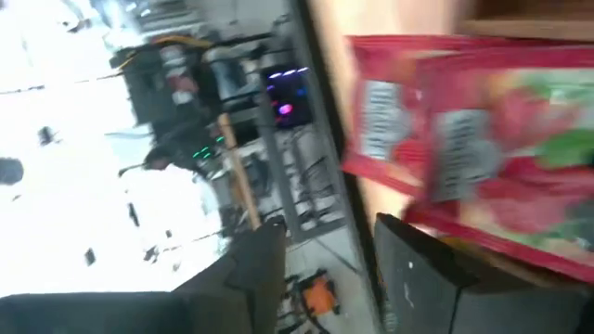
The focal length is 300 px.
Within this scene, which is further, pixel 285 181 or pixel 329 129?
pixel 285 181

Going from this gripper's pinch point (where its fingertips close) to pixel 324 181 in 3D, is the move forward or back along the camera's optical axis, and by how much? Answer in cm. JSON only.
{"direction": "forward", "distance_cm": 157.6}

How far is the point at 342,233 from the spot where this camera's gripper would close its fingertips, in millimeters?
3030

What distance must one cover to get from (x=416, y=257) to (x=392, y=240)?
14 mm

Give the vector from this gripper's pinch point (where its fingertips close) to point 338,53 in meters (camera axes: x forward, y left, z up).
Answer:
(0.158, -0.024, 0.123)

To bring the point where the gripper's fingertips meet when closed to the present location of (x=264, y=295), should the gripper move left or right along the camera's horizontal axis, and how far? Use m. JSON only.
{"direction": "left", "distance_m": 0.018}

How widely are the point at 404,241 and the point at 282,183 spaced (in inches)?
100.69

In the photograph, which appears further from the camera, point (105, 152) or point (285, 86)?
point (105, 152)

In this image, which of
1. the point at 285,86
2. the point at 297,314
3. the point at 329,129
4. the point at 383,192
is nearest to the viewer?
the point at 383,192

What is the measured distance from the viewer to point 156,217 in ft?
9.656

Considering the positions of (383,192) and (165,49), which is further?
(165,49)

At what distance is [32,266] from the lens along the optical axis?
2.659 meters

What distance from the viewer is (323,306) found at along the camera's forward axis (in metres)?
4.043

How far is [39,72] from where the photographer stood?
105.33 inches

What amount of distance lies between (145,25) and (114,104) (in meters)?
1.099

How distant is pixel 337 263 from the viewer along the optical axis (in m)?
3.571

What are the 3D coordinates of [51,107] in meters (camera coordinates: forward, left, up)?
(2.679, 2.236, 0.567)

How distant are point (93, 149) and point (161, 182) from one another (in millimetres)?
671

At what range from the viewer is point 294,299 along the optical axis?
166.89 inches

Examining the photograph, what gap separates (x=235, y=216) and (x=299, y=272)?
2.324 metres

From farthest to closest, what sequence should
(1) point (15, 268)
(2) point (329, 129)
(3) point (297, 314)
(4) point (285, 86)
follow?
(3) point (297, 314) > (1) point (15, 268) > (4) point (285, 86) > (2) point (329, 129)

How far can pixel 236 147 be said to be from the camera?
8.100ft

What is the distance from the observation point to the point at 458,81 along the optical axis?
8.0 cm

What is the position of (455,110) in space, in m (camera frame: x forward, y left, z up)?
(0.082, -0.043, 0.016)

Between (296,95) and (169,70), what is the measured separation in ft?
3.644

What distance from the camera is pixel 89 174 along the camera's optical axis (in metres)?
2.778

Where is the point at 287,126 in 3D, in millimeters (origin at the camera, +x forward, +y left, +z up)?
(2303, 94, 331)
